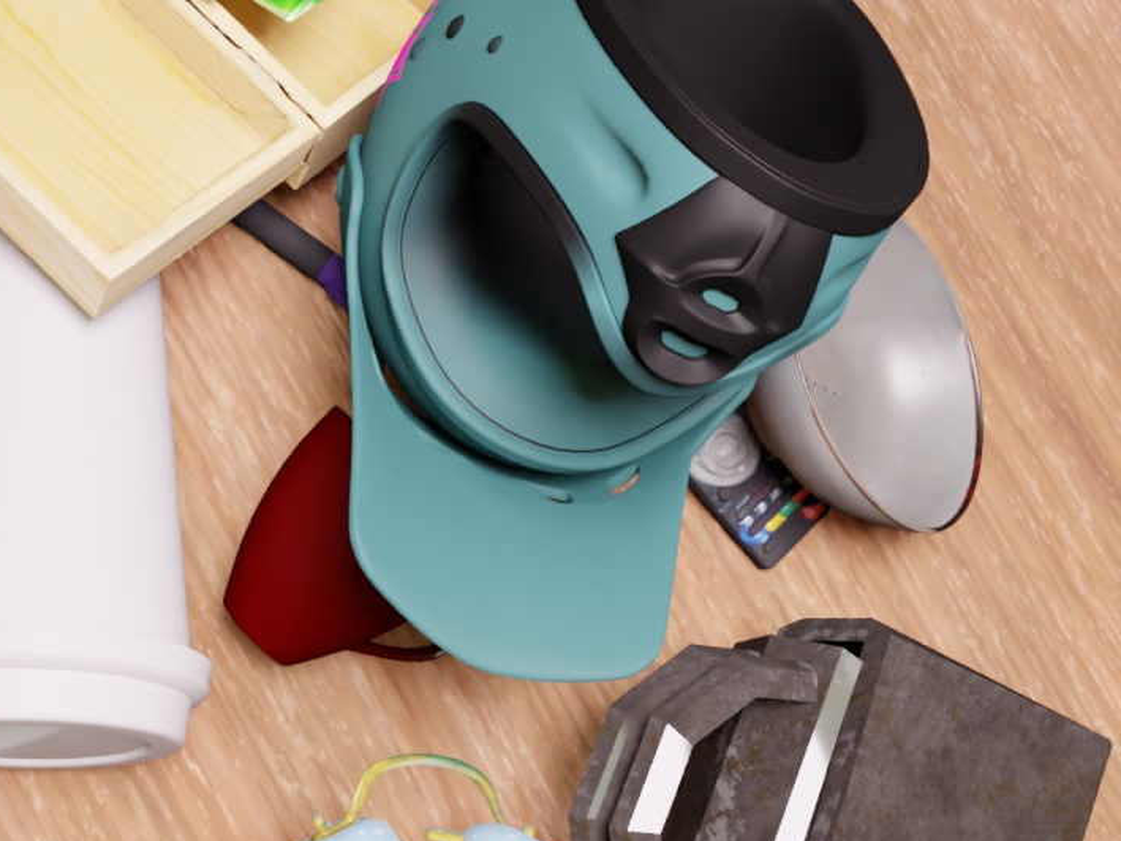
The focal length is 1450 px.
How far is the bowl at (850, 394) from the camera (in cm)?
62.9
